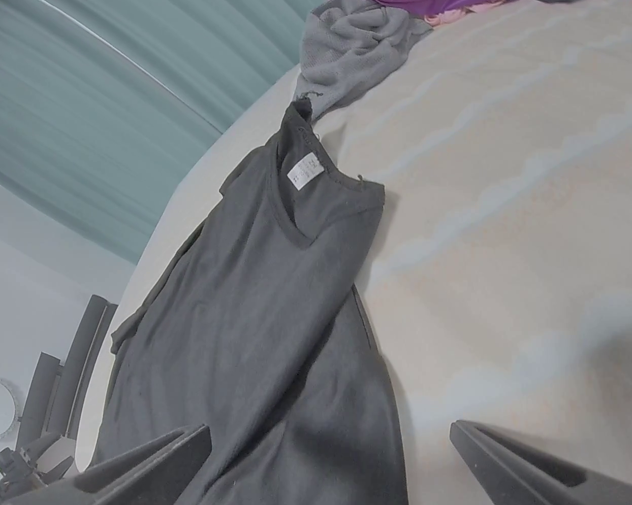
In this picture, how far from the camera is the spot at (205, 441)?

about 8 centimetres

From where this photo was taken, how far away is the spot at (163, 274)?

about 45 centimetres

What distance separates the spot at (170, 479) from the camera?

about 5 centimetres

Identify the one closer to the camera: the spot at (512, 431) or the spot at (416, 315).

the spot at (512, 431)

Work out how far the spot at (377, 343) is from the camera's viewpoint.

about 12 centimetres

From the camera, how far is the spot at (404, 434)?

about 9 centimetres

